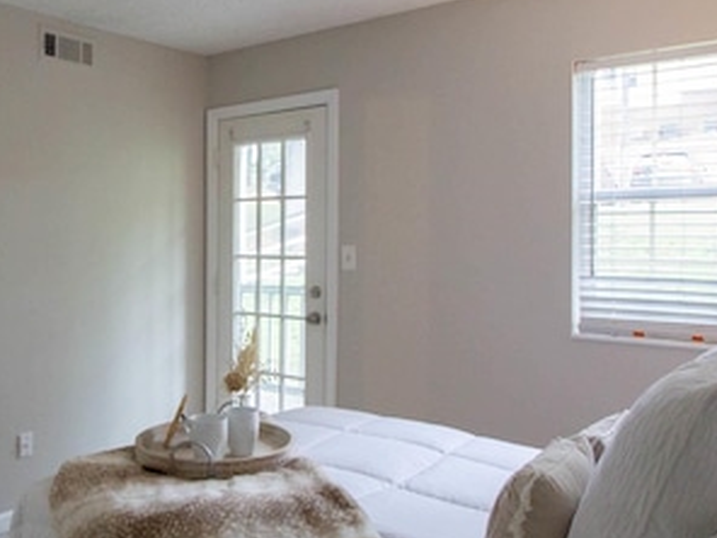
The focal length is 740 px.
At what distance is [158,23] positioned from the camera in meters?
3.63

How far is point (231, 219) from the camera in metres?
4.26

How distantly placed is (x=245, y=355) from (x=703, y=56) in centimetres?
215

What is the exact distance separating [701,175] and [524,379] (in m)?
1.06

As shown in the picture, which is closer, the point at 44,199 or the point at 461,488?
the point at 461,488

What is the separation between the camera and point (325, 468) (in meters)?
2.04

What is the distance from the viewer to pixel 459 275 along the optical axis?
353cm

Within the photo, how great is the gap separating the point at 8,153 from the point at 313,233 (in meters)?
1.61

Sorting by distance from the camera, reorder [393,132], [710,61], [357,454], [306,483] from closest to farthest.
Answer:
1. [306,483]
2. [357,454]
3. [710,61]
4. [393,132]

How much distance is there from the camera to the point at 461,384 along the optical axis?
352 centimetres

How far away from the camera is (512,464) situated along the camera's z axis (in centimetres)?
222

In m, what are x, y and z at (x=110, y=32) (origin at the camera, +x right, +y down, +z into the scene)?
(-1.30, -1.24, 3.70)

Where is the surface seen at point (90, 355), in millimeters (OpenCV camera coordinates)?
(-1376, 443, 3627)

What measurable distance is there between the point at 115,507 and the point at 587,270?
238 centimetres

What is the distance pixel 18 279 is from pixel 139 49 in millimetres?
1456

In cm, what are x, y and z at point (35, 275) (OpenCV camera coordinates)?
(-155, 3, 333)

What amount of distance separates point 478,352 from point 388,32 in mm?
1593

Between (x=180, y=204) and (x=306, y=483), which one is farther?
(x=180, y=204)

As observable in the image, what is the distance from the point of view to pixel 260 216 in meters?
4.17

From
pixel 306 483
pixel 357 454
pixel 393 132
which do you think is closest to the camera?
pixel 306 483

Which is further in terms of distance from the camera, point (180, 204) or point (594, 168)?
point (180, 204)

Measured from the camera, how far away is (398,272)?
3695 mm

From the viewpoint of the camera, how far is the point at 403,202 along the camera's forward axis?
3675 millimetres
